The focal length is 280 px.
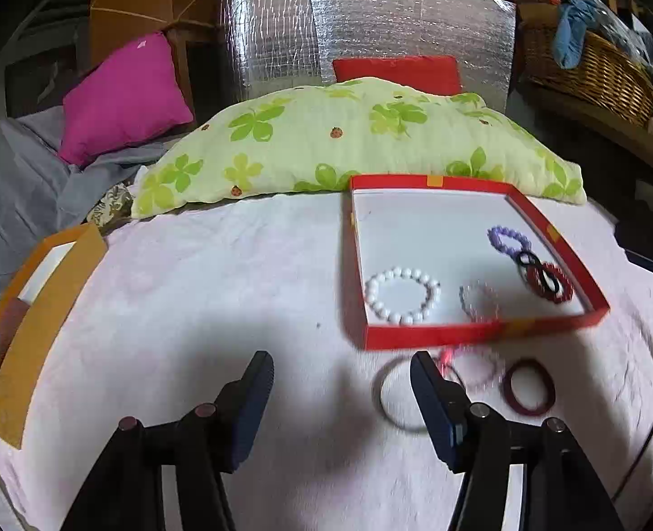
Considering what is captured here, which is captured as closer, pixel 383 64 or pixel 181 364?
pixel 181 364

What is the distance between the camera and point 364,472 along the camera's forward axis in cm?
13.6

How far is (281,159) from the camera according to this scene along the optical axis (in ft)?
1.269

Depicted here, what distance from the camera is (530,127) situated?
778mm

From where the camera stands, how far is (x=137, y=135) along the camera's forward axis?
52.1cm

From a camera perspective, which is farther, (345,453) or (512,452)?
(345,453)

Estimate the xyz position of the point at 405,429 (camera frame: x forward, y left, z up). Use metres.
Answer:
(0.156, -0.052, -0.108)

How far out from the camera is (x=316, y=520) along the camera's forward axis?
0.113m

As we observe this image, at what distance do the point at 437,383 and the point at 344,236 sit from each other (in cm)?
24.8

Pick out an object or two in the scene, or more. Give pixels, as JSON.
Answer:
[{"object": "pink bracelet", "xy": [475, 367]}]

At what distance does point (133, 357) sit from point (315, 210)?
28.8 cm

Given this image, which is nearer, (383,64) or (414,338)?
(414,338)

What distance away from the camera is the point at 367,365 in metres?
0.196

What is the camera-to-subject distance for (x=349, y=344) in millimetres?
212

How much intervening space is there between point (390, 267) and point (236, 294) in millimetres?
154

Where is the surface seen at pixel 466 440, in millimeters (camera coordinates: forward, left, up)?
(63, -42, -52)

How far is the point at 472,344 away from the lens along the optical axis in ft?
0.640

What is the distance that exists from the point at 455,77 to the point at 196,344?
1024 millimetres
